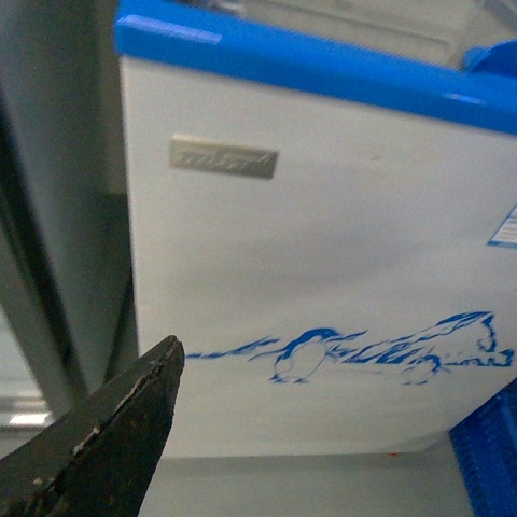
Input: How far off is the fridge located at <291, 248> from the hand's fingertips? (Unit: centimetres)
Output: around 26.1cm
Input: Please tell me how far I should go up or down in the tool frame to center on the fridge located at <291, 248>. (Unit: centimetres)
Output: down 9.9cm
